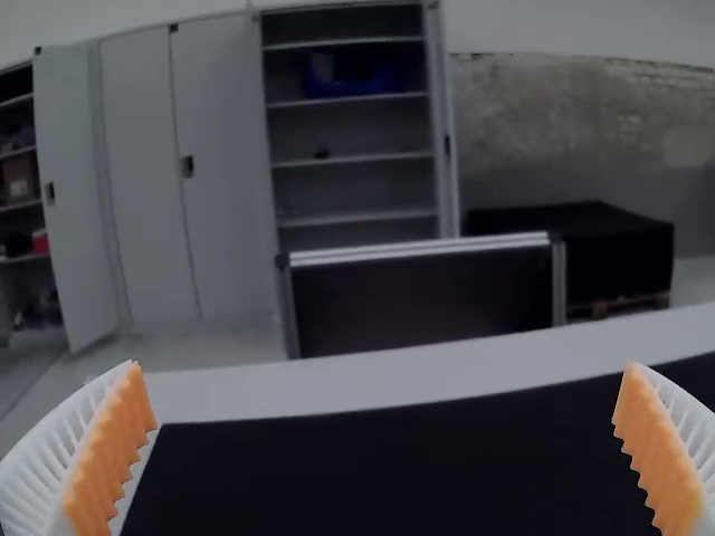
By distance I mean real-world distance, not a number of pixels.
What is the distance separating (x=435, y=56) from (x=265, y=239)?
1393mm

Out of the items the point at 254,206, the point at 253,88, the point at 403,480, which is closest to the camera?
the point at 403,480

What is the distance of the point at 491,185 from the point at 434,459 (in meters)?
3.478

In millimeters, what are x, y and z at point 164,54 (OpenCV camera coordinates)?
(-1289, -1287, 3093)

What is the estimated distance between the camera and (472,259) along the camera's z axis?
1659mm

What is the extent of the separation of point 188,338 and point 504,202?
223.6cm

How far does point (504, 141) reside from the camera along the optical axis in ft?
13.033

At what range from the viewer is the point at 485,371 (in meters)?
1.004

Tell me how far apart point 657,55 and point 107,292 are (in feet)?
13.556

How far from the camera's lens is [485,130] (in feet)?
12.918

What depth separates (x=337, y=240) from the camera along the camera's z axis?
378.9cm

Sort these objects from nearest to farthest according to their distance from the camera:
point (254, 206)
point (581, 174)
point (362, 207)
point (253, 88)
point (253, 88)
point (254, 206)
point (362, 207)
point (581, 174)

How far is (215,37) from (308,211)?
1270mm

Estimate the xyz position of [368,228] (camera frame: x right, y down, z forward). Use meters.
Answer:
(-0.134, -0.310, 3.789)

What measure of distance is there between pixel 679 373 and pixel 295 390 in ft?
2.074

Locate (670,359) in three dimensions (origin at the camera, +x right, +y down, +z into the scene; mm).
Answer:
(494, 141, 972)

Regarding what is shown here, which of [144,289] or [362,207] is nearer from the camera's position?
[144,289]

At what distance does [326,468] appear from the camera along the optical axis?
0.724 m

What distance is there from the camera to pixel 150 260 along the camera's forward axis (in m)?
3.416

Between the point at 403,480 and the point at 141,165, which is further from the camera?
the point at 141,165

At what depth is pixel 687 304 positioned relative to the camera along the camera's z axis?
3.348 m

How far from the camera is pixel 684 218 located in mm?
4278

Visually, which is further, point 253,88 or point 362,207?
point 362,207
